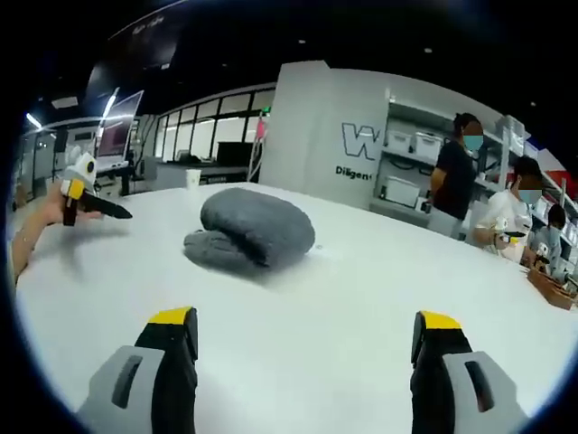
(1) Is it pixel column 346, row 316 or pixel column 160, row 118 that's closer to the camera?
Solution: Pixel column 346, row 316 is in front.
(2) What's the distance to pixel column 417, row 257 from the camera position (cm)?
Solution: 43 cm, roughly.
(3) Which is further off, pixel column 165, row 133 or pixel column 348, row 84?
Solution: Pixel column 165, row 133, it's more distant.
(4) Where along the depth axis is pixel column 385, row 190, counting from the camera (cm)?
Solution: Its depth is about 201 cm.
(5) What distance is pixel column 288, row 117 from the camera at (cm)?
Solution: Somewhere near 249 cm.
